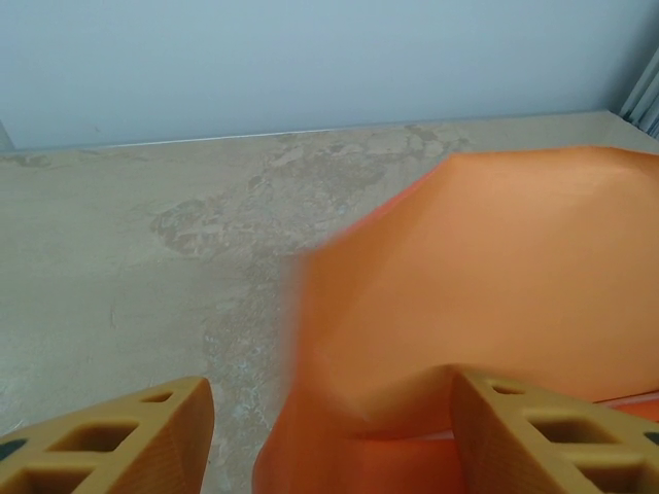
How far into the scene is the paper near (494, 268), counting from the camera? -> 8.9 cm
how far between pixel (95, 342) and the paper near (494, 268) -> 27.6 cm
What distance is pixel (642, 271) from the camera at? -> 8.9 cm
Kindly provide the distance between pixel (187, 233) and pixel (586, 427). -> 33.7 cm
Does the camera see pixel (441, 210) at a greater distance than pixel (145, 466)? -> yes
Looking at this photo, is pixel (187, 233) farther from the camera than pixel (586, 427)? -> yes
